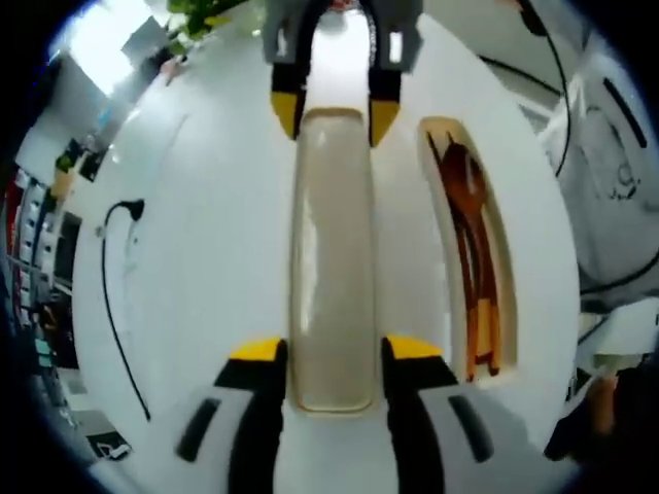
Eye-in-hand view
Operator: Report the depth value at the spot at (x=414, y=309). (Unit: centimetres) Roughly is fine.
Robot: 15 centimetres or so.
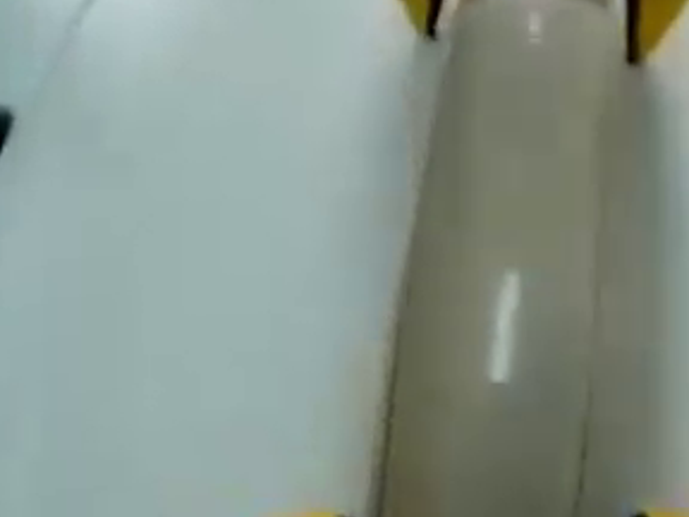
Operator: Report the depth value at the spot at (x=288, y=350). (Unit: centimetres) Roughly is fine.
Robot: 14 centimetres or so.
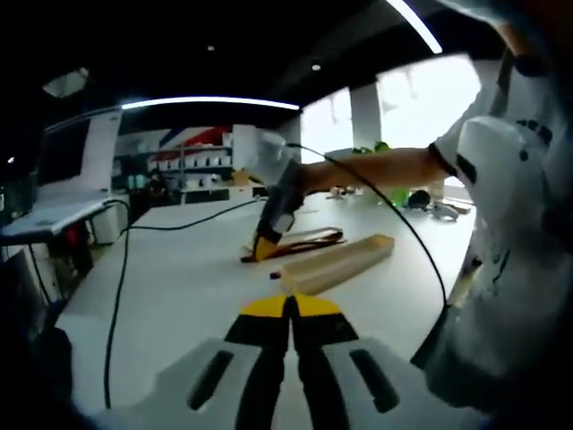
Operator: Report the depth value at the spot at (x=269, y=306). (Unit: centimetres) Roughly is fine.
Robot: 9 centimetres or so.
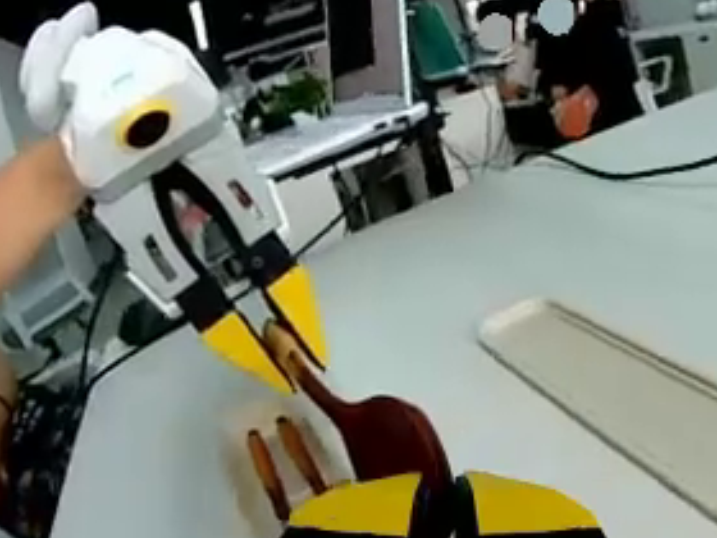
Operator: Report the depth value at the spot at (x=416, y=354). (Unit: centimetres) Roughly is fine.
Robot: 34 centimetres or so.
